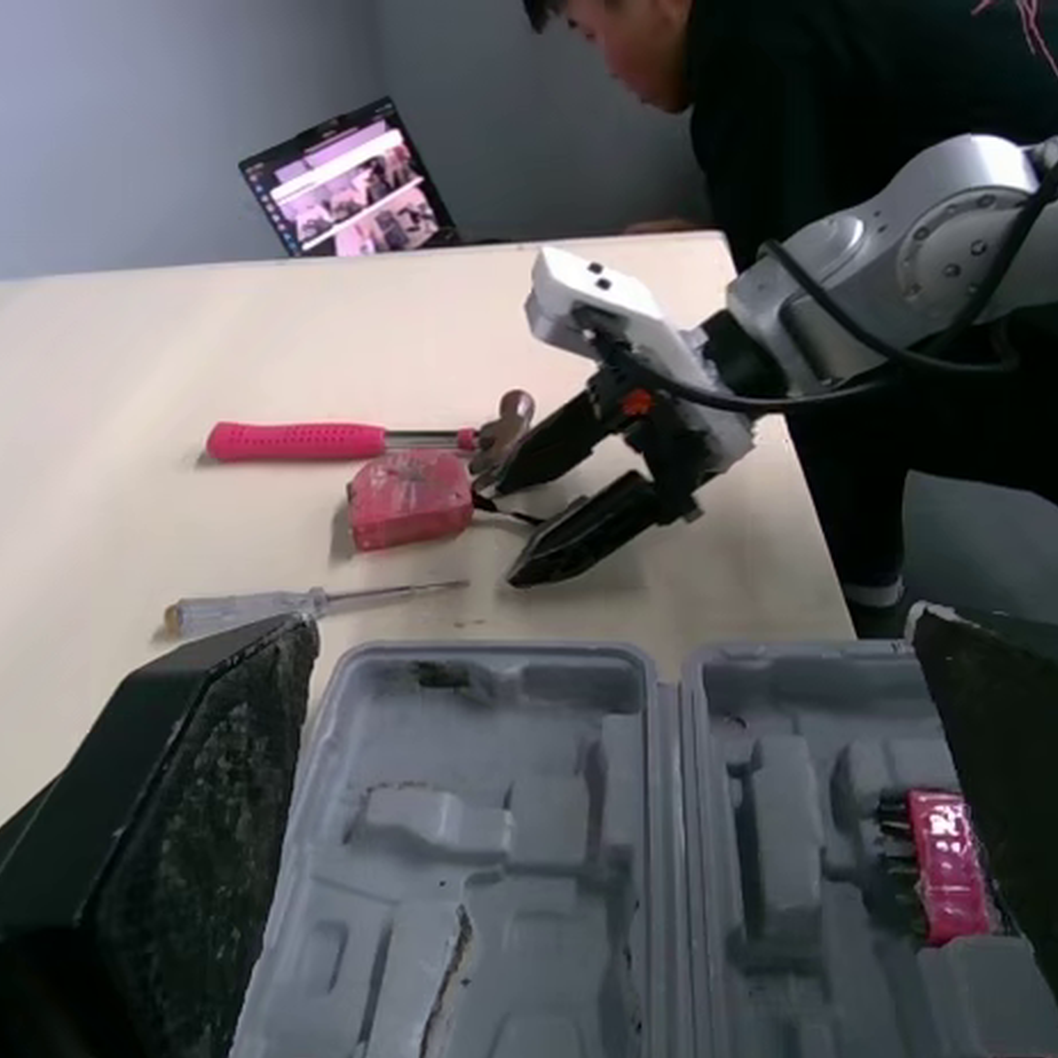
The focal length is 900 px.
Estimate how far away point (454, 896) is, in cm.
26.8
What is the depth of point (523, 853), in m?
0.278
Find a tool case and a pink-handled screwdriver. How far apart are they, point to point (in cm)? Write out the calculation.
Tool case: pixel (559, 871), depth ≈ 27.3 cm
Pink-handled screwdriver: pixel (234, 440), depth ≈ 47.0 cm
Difference across the image ≈ 23.0 cm
Depth difference = 47.0 - 27.3 = 19.7 cm
Distance = √(difference across the image² + depth difference²) = √(23.0² + 19.7²) = 30.3 cm
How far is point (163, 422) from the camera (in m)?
0.528
